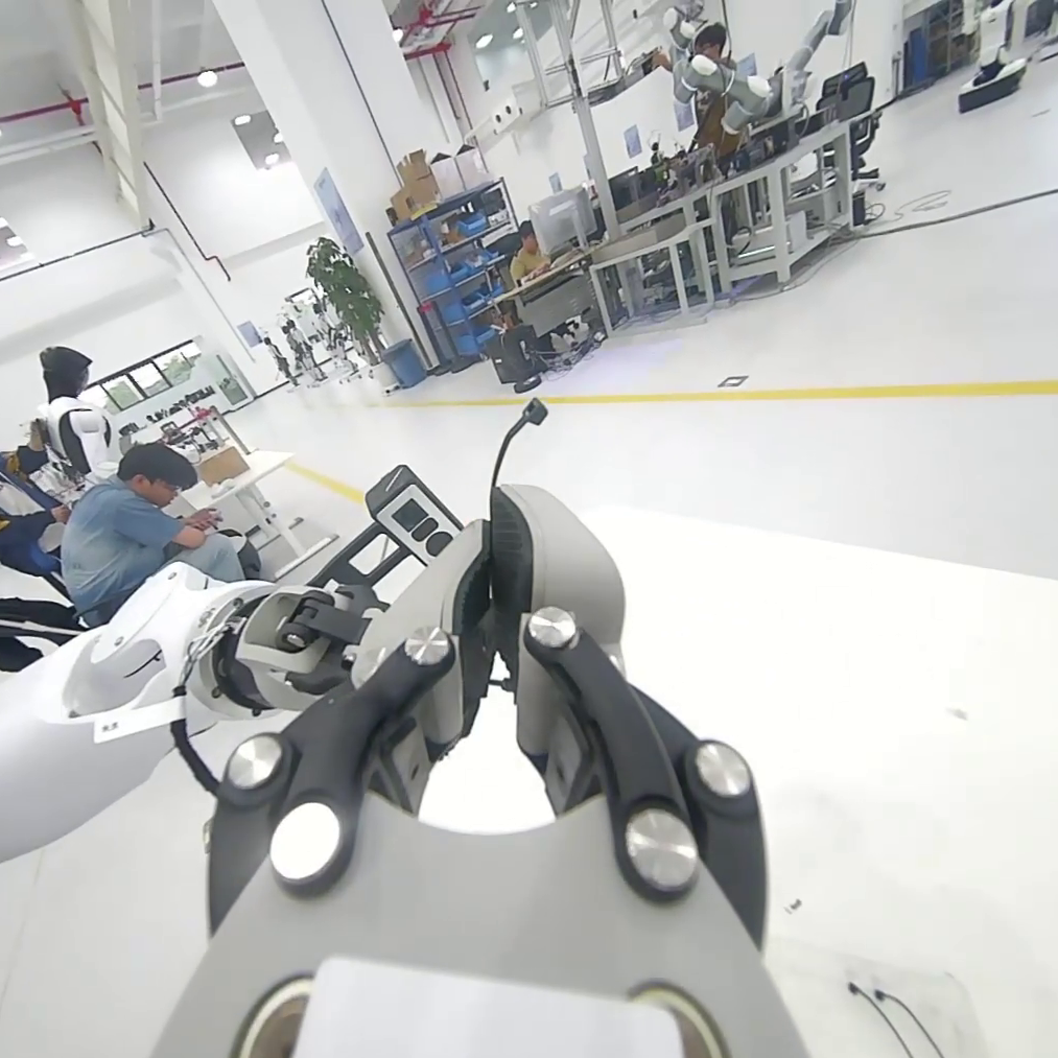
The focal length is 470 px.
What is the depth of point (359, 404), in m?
5.865
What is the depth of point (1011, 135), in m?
3.665
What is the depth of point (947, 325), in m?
2.162
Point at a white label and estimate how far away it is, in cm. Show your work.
Position in the image: (385, 1032)
Edges: (301, 1030), (677, 1030)
Size in the image = 677 - 301 = 376 px
True size: about 3.5 cm
Depth = focal length * true size / size in the image = 470 * 3.5 / 376 = 4.4 cm
